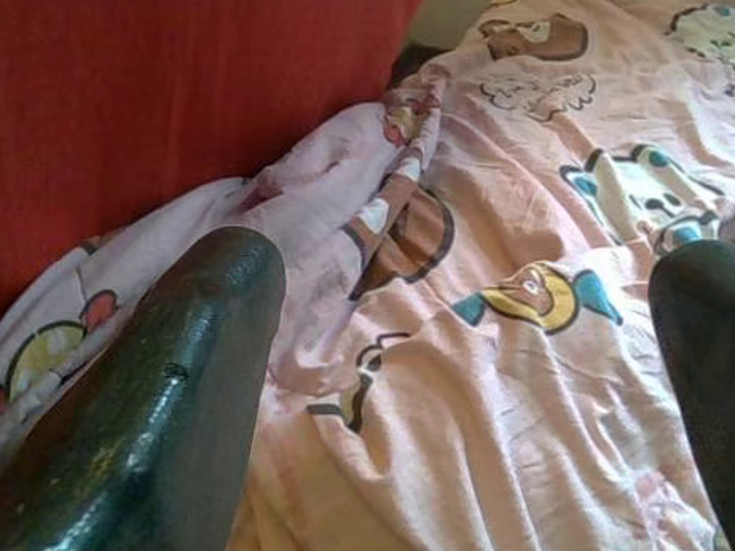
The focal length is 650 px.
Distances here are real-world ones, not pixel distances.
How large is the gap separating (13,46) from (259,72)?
0.22 m

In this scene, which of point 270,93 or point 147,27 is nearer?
point 147,27

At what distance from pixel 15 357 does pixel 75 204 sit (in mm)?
109

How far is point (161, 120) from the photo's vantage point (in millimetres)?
479

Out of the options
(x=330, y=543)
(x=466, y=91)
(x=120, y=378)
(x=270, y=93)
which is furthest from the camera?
(x=466, y=91)

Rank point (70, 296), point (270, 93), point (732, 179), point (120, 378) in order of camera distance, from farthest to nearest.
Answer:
point (732, 179)
point (270, 93)
point (70, 296)
point (120, 378)

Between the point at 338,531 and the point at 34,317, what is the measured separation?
250mm

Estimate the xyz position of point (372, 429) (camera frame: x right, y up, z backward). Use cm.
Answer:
(0.3, -9.1, -38.9)

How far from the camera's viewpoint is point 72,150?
42.6 centimetres

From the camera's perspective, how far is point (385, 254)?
1.882 ft

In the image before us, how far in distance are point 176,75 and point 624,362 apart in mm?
370

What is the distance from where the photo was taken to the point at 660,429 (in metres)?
0.43

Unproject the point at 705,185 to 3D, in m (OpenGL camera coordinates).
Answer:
(0.374, 0.099, -0.680)

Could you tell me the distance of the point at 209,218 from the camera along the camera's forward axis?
22.20 inches

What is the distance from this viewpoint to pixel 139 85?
433 millimetres

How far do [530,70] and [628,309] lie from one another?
1.610 feet

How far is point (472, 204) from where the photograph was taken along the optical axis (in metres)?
0.63

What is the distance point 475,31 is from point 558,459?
29.83 inches

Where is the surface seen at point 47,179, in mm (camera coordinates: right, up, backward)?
(-203, 62, -425)

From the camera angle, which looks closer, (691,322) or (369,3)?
(691,322)

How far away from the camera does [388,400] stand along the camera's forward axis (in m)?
0.40

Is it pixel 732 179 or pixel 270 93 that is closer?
pixel 270 93

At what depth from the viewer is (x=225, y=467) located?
0.262ft
